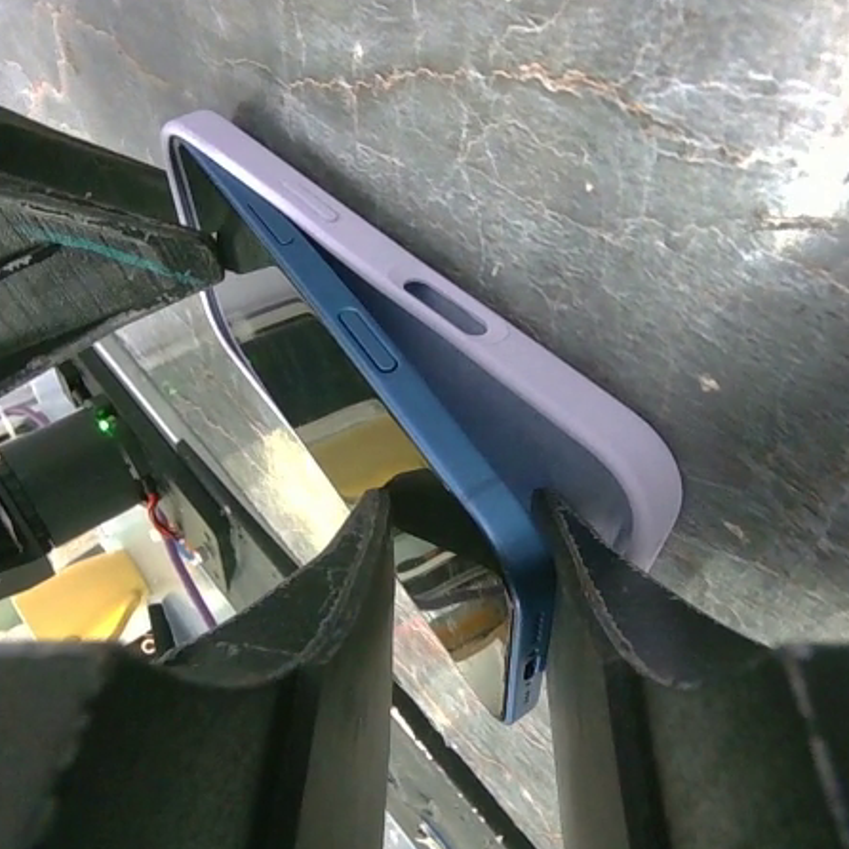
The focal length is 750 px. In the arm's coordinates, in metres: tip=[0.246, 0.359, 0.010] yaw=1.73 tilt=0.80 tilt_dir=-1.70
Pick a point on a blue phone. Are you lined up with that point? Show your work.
Blue phone: at (330, 341)
Where the gripper would land if lowered vertically: (522, 469)
Offset right in the image: about -0.033 m
Offset up in the image: about 0.027 m
Image right, in the arm's axes = (cos(yaw), sin(yaw)) = (cos(1.73), sin(1.73)) = (-0.159, 0.987)
Image up, in the arm's axes = (-sin(yaw), cos(yaw)) = (-0.987, -0.159)
Move = offset right * image right + offset up * image up = -0.033 * (-0.159, 0.987) + 0.027 * (-0.987, -0.159) = (-0.021, -0.037) m
Goal = tip + move = (0.246, 0.359) + (-0.021, -0.037) = (0.225, 0.322) m
Length of the move = sqrt((-0.021)^2 + (-0.037)^2) = 0.043 m
Lined up (within 0.02 m)? 0.043 >= 0.02, so no
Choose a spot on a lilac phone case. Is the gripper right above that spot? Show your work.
Lilac phone case: at (551, 427)
Where the gripper would land if lowered vertically: (522, 469)
Offset right in the image: about 0.018 m
Offset up in the image: about 0.031 m
Image right, in the arm's axes = (cos(yaw), sin(yaw)) = (cos(1.73), sin(1.73)) = (-0.159, 0.987)
Image up, in the arm's axes = (-sin(yaw), cos(yaw)) = (-0.987, -0.159)
Move = offset right * image right + offset up * image up = 0.018 * (-0.159, 0.987) + 0.031 * (-0.987, -0.159) = (-0.033, 0.013) m
Goal = tip + move = (0.246, 0.359) + (-0.033, 0.013) = (0.213, 0.372) m
Length of the move = sqrt((-0.033)^2 + 0.013^2) = 0.035 m
Lined up (within 0.02 m)? 0.035 >= 0.02, so no
